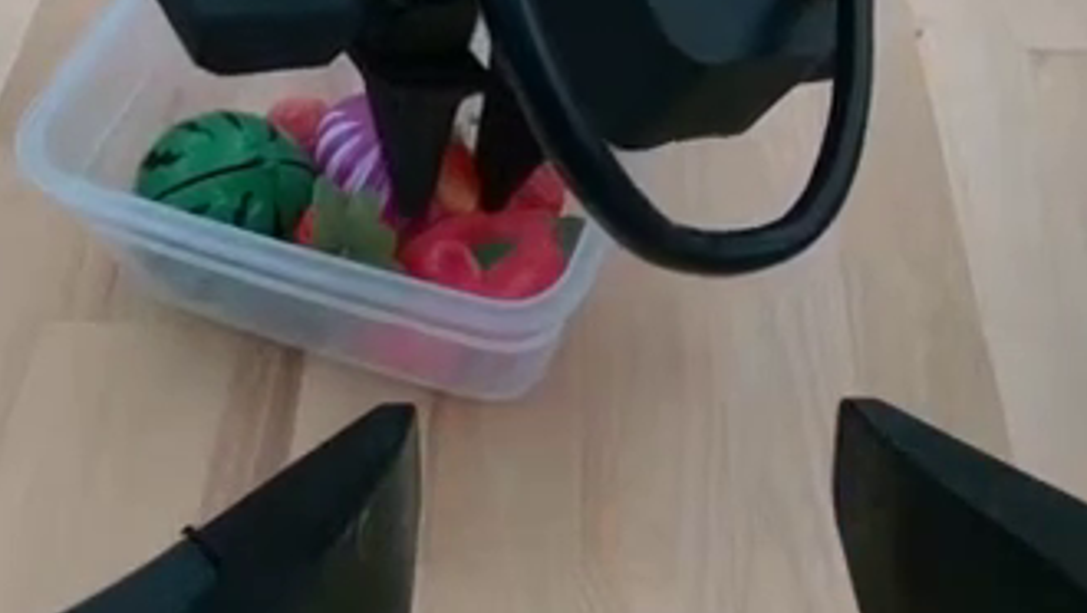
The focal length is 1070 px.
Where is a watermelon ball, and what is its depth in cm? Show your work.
Pixel: (228, 169)
Edge pixels: (156, 144), (311, 190)
Size in pixels = sqrt((311 - 156)**2 + (190 - 144)**2) = 162 px
True size ~ 5.0 cm
Depth = focal length * true size / size in pixels = 1070 * 5.0 / 162 = 33.0 cm
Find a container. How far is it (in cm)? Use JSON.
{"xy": [469, 344], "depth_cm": 28.4}
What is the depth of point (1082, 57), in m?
0.44
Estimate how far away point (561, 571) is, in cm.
31.5
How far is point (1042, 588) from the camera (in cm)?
6.9
